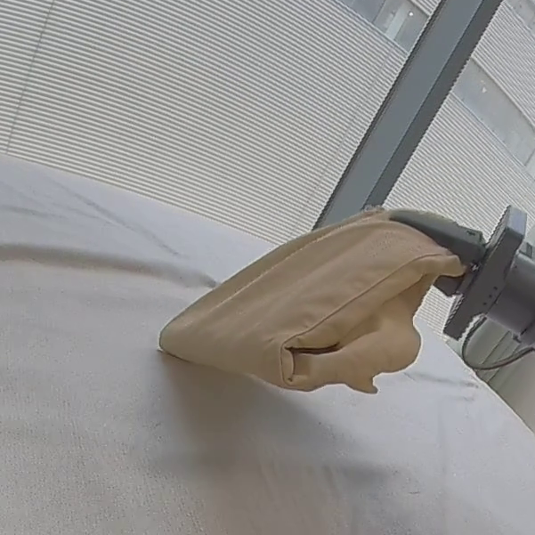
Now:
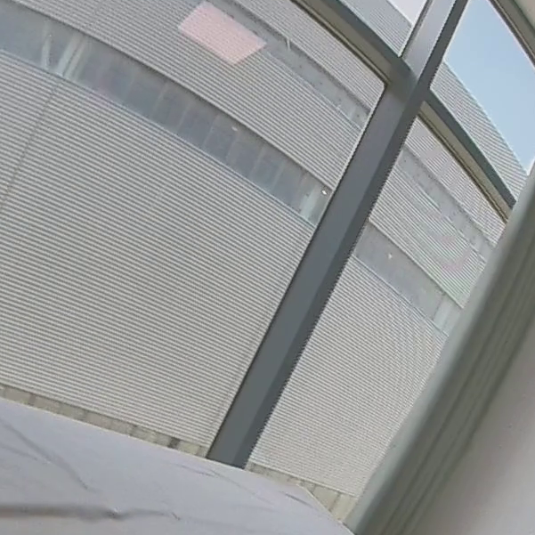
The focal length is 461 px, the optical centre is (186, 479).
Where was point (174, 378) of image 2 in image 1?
[266, 159]
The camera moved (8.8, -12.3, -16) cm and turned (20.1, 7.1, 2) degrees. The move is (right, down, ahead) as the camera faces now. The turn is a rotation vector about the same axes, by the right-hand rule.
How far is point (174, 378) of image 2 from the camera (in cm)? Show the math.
Match in image 1: (266, 159)
Lens distortion: too large to triangulate
Depth by eye ~ 159.4 cm
